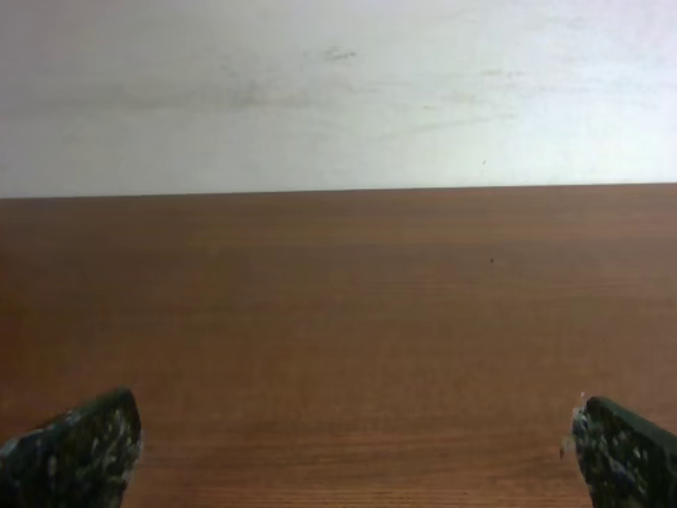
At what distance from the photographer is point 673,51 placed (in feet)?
1.664

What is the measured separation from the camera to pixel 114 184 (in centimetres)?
66.6

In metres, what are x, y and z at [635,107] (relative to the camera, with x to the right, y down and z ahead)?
(0.370, -0.182, 0.544)

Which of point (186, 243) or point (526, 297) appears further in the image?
point (186, 243)

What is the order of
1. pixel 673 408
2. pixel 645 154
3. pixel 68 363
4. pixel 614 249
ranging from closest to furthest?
1. pixel 673 408
2. pixel 68 363
3. pixel 614 249
4. pixel 645 154

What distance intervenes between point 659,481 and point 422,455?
223 millimetres

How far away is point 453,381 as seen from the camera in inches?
12.68

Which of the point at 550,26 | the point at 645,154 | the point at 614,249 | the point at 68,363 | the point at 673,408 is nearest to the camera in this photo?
the point at 673,408

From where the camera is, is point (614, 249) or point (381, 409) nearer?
point (381, 409)

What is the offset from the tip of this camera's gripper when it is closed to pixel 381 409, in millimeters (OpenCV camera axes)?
(24, 71, 212)

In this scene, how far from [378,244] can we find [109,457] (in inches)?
16.70

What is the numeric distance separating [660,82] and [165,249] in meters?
0.616

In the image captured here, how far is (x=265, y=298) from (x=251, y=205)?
0.215m

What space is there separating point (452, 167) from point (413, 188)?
0.058m

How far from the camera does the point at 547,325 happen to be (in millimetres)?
365

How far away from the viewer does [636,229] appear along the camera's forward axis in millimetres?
487

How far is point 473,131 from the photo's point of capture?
0.579m

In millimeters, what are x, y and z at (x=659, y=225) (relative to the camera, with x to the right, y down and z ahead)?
(361, -33, 489)

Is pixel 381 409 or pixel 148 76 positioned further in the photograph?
pixel 148 76

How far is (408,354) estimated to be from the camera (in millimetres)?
350

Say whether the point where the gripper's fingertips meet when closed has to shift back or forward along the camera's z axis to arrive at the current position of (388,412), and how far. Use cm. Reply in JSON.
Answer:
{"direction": "forward", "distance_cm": 20.9}

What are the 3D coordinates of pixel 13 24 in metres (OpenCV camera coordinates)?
(-0.388, -0.274, 0.570)

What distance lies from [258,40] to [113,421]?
54.6 centimetres

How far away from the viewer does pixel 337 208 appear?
0.584 meters

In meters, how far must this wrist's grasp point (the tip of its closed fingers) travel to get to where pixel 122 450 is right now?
0.047

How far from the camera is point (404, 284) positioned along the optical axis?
431mm

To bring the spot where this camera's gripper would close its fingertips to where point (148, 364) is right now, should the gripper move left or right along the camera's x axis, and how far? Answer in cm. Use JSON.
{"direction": "left", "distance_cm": 15.2}
